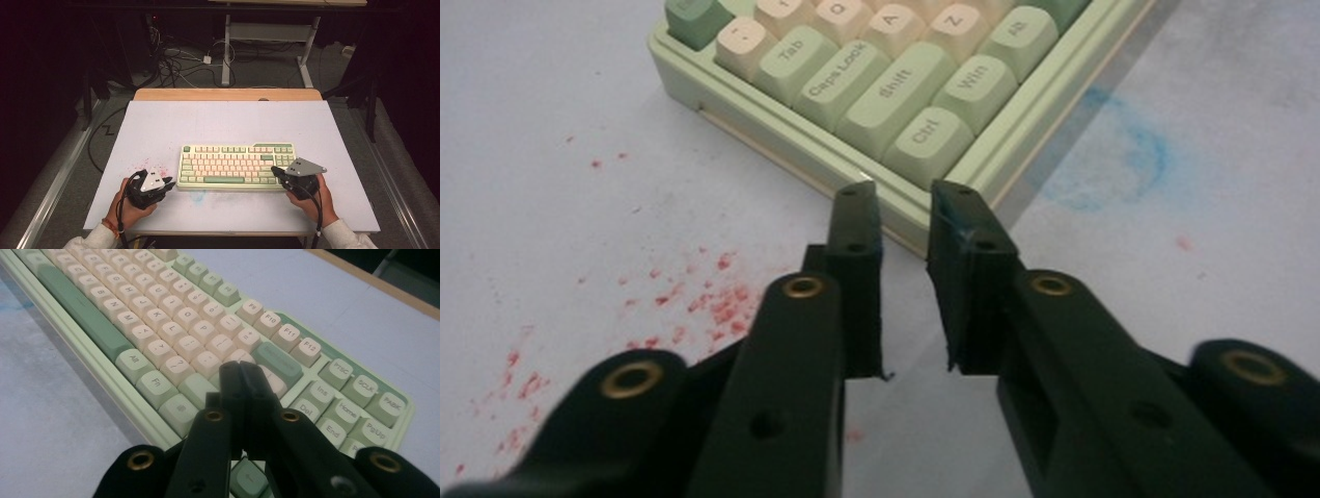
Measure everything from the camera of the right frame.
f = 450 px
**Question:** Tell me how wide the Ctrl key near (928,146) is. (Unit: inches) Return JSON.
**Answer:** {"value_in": 0.9}

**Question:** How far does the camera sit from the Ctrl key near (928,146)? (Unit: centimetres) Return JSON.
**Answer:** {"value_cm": 12.5}

